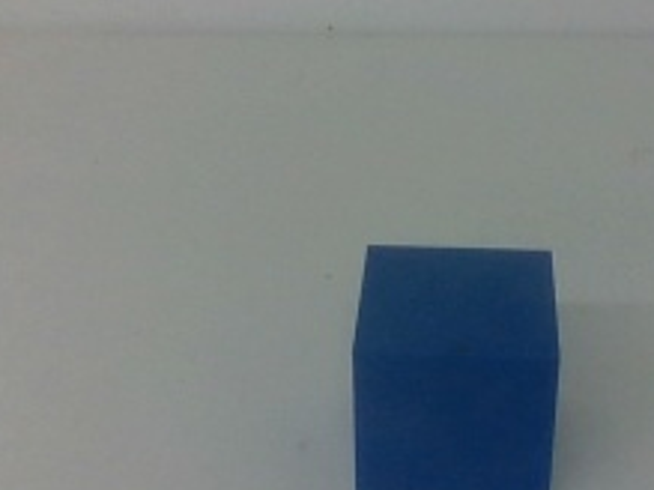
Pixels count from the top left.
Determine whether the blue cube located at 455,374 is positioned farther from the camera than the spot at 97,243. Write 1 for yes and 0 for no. 0
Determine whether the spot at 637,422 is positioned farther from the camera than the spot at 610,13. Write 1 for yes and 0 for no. 0
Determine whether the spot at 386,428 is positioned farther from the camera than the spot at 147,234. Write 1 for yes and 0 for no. 0
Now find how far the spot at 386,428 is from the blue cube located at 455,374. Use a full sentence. A straight line from the blue cube located at 455,374 to the spot at 386,428 would be 2.5 cm long.
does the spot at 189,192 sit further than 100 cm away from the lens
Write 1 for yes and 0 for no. 0
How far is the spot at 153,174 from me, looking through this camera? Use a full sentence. The distance between the lens and the spot at 153,174 is 52.1 cm.
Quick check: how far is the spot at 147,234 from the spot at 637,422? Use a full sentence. The straight-line distance between the spot at 147,234 and the spot at 637,422 is 19.0 cm.
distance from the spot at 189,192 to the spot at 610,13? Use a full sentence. The distance from the spot at 189,192 to the spot at 610,13 is 23.1 cm.
